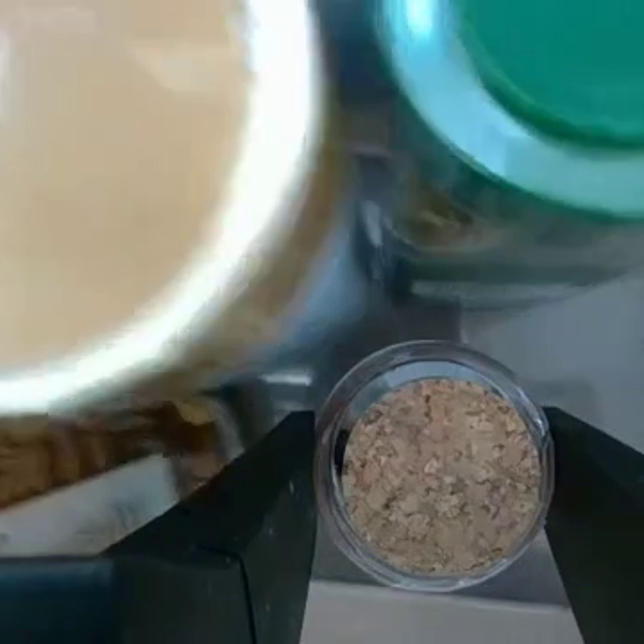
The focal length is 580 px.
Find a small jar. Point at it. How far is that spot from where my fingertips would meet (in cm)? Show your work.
Where the fingertips would meet: at (421, 429), depth ≈ 11.0 cm
Small jar: at (412, 360), depth ≈ 9.2 cm
Ahead = object depth - fingertip depth = 9.2 - 11.0 = -1.8 cm
Right of the fingertips ≈ -0.3 cm
Down from the fingertips ≈ -1.4 cm
Distance = sqrt(ahead^2 + right^2 + down^2) = sqrt((-1.8)^2 + (-0.3)^2 + (-1.4)^2) = 2.3 cm
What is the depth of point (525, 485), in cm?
8.4
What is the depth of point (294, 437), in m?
0.092
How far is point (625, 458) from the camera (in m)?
0.081
